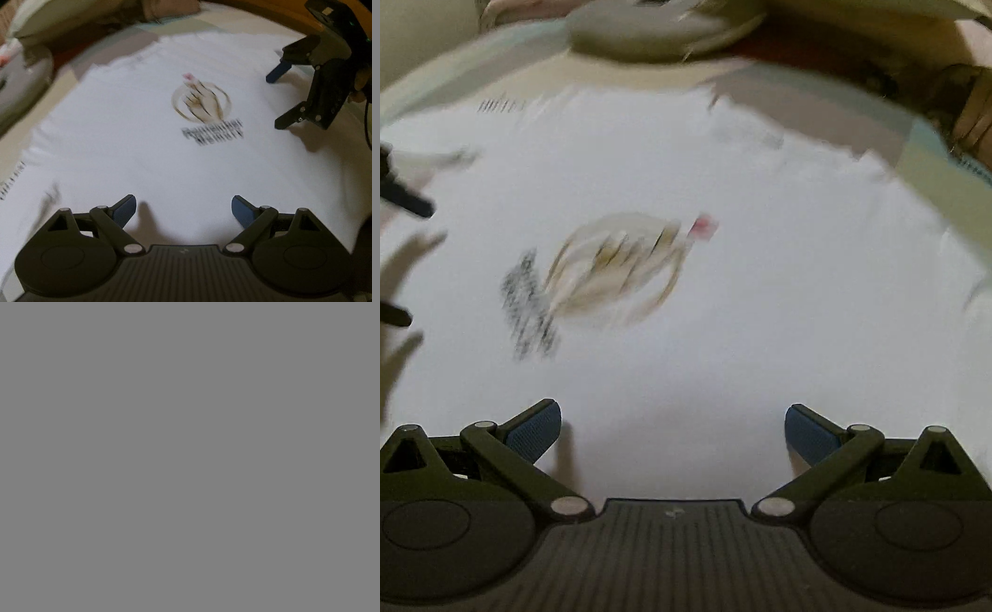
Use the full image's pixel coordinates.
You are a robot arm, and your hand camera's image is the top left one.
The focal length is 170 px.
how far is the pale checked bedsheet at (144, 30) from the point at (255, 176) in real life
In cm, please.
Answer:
About 49.7 centimeters
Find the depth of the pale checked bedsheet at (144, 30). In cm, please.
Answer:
About 40.4 centimeters
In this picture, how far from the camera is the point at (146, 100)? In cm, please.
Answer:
About 24.4 centimeters
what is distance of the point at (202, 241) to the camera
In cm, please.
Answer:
About 15.1 centimeters
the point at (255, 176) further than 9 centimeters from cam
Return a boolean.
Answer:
True
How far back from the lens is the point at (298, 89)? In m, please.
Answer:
About 0.243 meters
